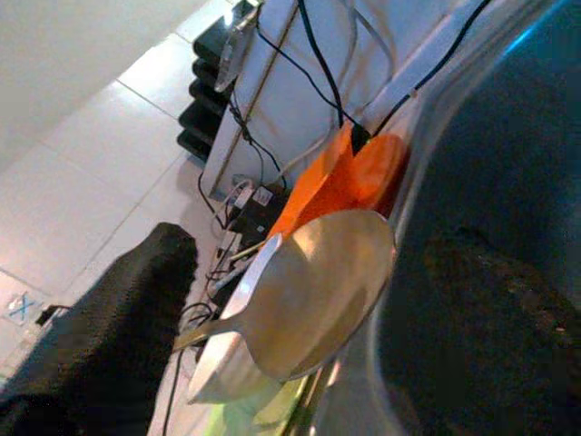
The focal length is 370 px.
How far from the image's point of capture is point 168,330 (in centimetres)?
7.8

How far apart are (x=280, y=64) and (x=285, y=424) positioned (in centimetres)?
47.9

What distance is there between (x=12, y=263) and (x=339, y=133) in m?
0.749

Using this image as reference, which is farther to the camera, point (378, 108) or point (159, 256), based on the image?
point (378, 108)

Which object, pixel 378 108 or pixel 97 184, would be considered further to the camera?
pixel 97 184

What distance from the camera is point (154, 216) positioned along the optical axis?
89.7 cm

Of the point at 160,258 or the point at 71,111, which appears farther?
the point at 71,111

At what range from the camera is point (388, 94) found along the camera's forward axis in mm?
508

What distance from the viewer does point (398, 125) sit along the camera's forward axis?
1.521 feet

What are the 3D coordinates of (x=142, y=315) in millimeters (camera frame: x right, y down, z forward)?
(-28, 19, 67)

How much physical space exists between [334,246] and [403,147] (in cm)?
20.6

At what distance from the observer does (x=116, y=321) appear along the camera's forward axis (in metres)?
0.061

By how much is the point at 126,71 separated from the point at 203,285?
0.644m

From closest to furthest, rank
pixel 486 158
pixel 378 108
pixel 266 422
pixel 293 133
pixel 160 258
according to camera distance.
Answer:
pixel 160 258, pixel 266 422, pixel 486 158, pixel 378 108, pixel 293 133

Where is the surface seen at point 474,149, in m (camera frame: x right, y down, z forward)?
(0.175, -0.062, 0.344)

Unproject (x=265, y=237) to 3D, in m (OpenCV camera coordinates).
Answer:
(-0.053, 0.048, 0.770)

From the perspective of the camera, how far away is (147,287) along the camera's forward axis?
7.1 cm

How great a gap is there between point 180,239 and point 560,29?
0.359 meters

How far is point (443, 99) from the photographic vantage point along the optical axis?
382 millimetres

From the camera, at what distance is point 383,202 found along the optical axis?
0.341 metres

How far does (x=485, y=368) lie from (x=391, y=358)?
167 mm

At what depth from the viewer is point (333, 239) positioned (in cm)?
22.3

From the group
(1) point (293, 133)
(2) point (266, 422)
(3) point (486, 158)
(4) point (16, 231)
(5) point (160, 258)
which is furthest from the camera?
(4) point (16, 231)
